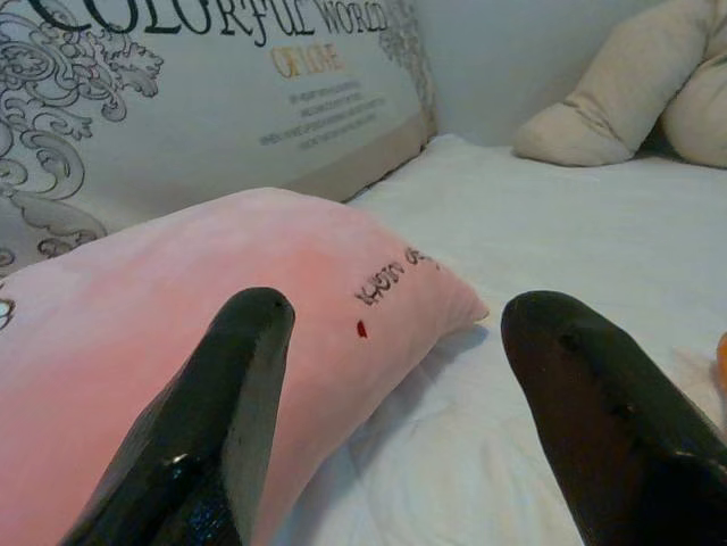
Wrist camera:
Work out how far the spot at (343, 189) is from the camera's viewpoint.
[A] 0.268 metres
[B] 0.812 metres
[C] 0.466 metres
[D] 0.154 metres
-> B
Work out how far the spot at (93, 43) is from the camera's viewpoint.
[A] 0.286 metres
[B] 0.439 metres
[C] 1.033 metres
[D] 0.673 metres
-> B
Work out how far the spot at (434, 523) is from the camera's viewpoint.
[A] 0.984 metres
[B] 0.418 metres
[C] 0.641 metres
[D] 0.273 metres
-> D
